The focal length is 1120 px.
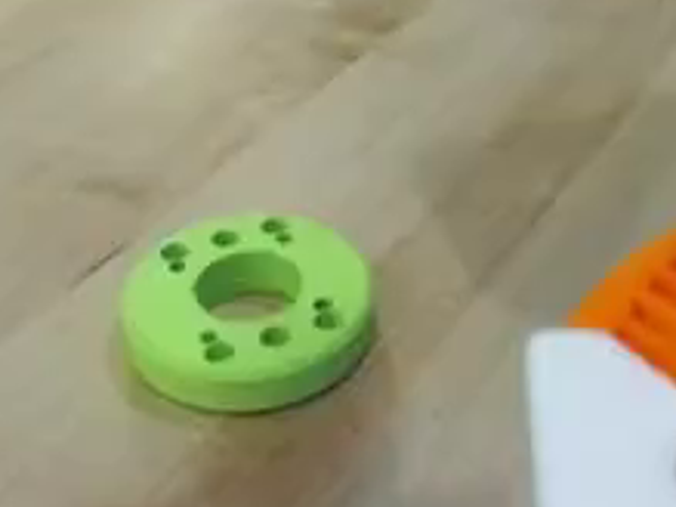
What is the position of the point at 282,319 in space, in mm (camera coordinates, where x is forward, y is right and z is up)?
(392, -18, -22)

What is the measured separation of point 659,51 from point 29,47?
12.74 inches

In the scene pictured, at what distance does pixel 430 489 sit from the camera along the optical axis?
358mm

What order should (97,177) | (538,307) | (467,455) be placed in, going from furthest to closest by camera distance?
(97,177)
(538,307)
(467,455)

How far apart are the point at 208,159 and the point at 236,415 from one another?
15.5 cm

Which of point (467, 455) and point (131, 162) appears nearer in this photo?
point (467, 455)

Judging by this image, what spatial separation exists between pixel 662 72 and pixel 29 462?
13.95 inches

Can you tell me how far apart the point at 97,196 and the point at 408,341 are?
0.16 meters

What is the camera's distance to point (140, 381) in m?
0.40

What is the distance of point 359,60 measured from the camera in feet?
1.88

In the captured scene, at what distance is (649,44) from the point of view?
0.58 m

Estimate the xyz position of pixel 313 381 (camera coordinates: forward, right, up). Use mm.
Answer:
(384, -7, -43)

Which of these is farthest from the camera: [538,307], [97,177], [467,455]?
[97,177]

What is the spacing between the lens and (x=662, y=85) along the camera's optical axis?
546 millimetres

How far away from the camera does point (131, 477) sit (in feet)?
1.21

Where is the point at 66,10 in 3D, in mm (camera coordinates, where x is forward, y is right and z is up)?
(618, -143, 130)

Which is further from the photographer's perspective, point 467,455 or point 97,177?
point 97,177

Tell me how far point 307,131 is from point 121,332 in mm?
147

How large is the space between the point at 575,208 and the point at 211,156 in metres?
0.16

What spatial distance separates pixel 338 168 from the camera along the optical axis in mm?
497

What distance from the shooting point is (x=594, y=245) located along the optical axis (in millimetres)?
450

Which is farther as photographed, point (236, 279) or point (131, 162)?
point (131, 162)

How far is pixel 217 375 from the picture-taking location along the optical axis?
0.38 m
